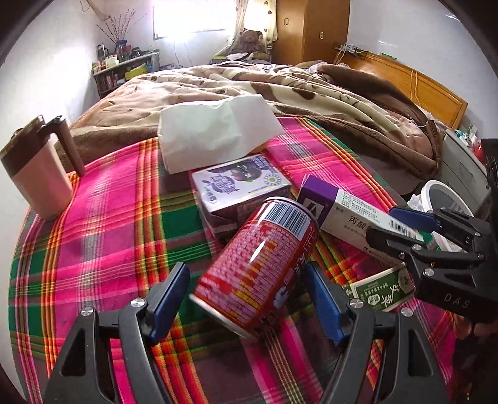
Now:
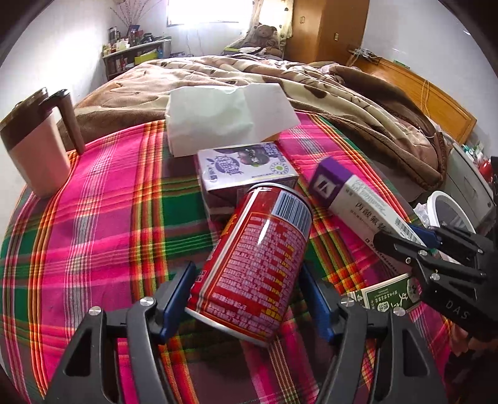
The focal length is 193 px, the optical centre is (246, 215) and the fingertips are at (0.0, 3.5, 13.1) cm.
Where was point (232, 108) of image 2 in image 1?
[220, 122]
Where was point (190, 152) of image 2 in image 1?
[184, 168]
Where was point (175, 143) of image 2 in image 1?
[169, 160]
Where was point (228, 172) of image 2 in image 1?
[226, 191]
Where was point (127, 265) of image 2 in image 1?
[134, 277]
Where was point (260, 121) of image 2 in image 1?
[247, 133]
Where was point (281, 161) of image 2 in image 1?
[273, 173]
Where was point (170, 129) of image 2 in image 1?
[164, 147]
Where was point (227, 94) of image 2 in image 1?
[214, 109]
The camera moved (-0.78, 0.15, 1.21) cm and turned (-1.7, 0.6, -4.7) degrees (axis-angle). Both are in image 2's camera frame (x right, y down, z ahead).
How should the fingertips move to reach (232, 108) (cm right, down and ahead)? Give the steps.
In image 1: (220, 122)
Lens distortion: too large to triangulate
Estimated depth ≈ 18.0 cm
Right of the camera ≈ -1.4 cm
Down from the camera ≈ -11.2 cm
From the fingertips = (right, down, depth) − fingertips = (-1.4, -11.2, 18.0) − (0.0, 3.5, 13.1) = (-1.4, -14.7, 4.9) cm
Between the fingers? no
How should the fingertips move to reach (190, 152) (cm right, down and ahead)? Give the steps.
In image 1: (184, 168)
Lens distortion: small
With the camera's turn undone = (184, 168) rotated by (1.7, -0.6, 4.7) degrees = (186, 157)
Disparity in y = 157 − 152 = 5 px, too small to triangulate
Estimated depth ≈ 17.5 cm
Right of the camera ≈ -5.4 cm
Down from the camera ≈ -6.1 cm
From the fingertips = (right, down, depth) − fingertips = (-5.4, -6.1, 17.5) − (0.0, 3.5, 13.1) = (-5.4, -9.6, 4.4) cm
Between the fingers? no
